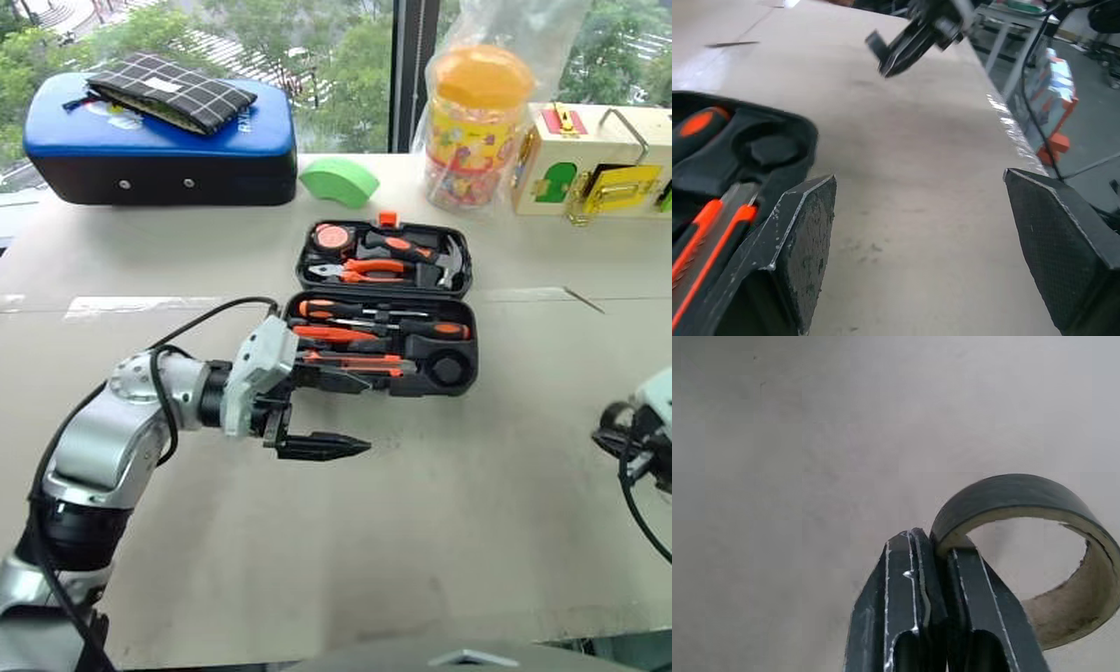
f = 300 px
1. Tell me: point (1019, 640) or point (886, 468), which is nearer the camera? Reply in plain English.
Point (1019, 640), I think.
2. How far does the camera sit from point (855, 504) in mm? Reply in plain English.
I'd estimate 124 mm.
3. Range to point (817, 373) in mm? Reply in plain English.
136 mm.
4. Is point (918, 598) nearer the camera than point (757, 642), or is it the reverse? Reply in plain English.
The nearer one is point (918, 598).
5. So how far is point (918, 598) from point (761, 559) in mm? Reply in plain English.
~80 mm
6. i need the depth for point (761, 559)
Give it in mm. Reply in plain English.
Roughly 117 mm from the viewpoint.
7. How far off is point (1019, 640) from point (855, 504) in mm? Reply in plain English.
About 83 mm, straight-line.
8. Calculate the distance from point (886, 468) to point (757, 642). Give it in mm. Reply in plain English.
84 mm or so.
